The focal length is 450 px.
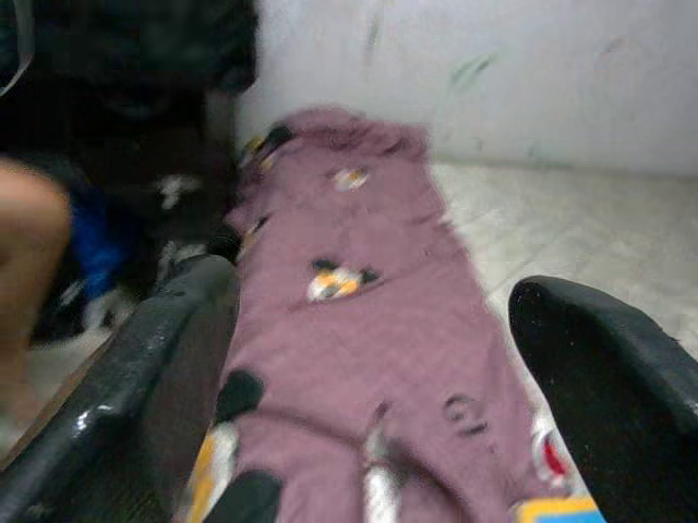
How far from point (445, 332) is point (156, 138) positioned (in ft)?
2.48

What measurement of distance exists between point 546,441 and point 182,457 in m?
0.54

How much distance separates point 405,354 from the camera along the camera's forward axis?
2.061 ft

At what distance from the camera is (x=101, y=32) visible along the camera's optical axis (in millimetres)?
842

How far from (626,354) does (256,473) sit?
466 millimetres

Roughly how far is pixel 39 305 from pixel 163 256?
29.0 centimetres

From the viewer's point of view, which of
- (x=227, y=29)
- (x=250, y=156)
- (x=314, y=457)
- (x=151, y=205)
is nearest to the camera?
(x=314, y=457)

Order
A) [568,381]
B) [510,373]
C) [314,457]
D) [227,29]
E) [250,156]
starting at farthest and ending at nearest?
[250,156]
[227,29]
[510,373]
[314,457]
[568,381]

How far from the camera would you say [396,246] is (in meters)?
0.89

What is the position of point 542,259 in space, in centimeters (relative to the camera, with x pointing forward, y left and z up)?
(94.4, -40.8, 0.5)

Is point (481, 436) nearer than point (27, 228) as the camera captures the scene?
Yes

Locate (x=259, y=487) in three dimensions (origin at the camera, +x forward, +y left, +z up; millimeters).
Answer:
(446, 93, -228)

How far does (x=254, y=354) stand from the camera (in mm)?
605

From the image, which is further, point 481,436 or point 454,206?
point 454,206

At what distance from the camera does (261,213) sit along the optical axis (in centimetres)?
99.3

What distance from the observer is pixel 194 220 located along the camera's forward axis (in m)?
1.09

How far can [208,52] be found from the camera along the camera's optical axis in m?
0.89

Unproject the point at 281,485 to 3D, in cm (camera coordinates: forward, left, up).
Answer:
(44.5, 7.0, -22.5)

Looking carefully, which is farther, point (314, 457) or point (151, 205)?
point (151, 205)

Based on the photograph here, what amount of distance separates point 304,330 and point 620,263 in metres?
0.73

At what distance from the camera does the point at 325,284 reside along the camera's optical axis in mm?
765

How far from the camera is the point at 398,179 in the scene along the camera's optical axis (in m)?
1.17

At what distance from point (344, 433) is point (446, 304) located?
32.9 cm
